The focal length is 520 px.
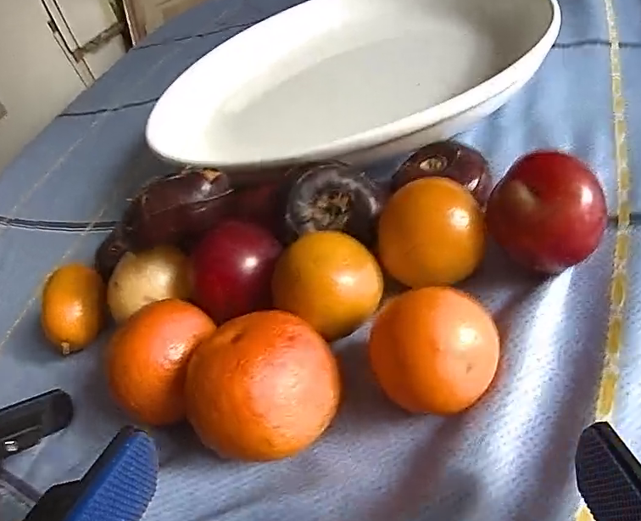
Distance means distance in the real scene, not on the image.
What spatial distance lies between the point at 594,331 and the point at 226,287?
0.125 m

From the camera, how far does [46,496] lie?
0.264ft

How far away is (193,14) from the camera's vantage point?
27.54 inches

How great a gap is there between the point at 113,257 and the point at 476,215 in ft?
0.570

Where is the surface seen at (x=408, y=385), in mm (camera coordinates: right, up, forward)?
(23, -33, 136)

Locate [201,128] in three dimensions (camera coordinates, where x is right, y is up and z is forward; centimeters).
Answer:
(-7.8, 8.6, 32.7)

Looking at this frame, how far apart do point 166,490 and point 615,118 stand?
24.7 cm

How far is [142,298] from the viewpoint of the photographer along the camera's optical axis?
19.7cm

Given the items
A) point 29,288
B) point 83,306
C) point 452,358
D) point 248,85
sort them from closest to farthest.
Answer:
1. point 452,358
2. point 83,306
3. point 29,288
4. point 248,85

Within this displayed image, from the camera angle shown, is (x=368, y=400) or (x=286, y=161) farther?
(x=286, y=161)

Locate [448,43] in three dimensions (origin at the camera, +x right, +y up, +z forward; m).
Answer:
(0.081, 0.143, 0.316)

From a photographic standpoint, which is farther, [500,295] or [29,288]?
[29,288]

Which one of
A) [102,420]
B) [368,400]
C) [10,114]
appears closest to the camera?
[368,400]

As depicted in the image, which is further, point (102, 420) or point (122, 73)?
point (122, 73)

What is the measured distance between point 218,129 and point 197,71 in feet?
0.222

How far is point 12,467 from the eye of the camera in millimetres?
195

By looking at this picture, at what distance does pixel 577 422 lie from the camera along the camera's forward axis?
0.125 meters

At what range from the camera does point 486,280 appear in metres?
0.176

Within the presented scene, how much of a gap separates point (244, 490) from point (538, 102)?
226 millimetres

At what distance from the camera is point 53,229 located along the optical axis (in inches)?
13.95

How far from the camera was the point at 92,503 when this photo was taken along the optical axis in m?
0.082

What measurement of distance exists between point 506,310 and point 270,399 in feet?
0.270

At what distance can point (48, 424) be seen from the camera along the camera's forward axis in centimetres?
19.4
